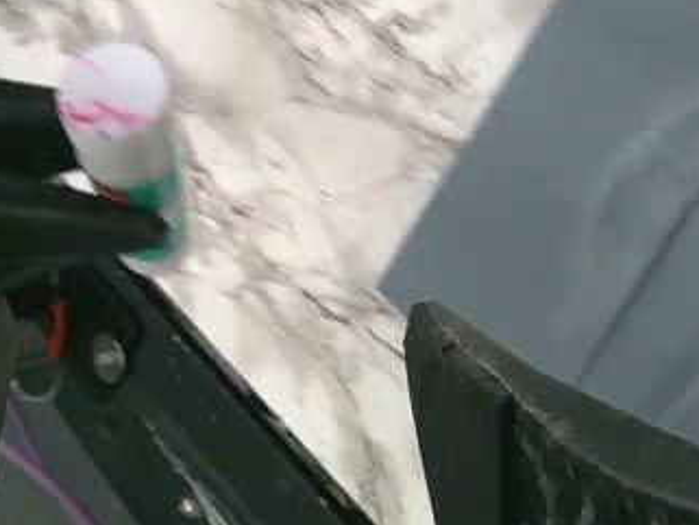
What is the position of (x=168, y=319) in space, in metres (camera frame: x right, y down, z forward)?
(-0.105, 0.032, 0.489)

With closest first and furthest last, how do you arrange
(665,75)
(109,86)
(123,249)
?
(109,86), (123,249), (665,75)

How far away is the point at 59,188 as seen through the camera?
164 millimetres

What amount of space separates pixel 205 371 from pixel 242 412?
3.3cm

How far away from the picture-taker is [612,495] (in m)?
0.07

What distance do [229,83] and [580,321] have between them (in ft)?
0.69

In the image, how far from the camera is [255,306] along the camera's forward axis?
442 mm

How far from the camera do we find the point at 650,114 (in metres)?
0.31

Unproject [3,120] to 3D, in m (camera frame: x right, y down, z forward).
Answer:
(-0.068, -0.028, 0.160)

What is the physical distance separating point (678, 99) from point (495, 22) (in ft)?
0.25

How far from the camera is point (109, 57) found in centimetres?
14.5

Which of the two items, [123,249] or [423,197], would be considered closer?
[123,249]

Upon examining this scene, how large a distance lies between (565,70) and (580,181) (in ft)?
0.14

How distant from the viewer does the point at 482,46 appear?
346 mm

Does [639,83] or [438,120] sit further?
[438,120]

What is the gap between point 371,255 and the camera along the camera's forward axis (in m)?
0.39

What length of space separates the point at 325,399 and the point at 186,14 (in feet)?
0.71

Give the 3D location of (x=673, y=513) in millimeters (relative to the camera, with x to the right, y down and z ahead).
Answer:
(22, 17, 62)

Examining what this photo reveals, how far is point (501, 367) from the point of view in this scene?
0.366 ft

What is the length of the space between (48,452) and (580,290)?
401 mm

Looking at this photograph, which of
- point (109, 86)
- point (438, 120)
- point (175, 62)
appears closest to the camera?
point (109, 86)

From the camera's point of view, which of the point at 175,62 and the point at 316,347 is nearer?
the point at 316,347

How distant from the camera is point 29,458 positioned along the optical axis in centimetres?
58.7
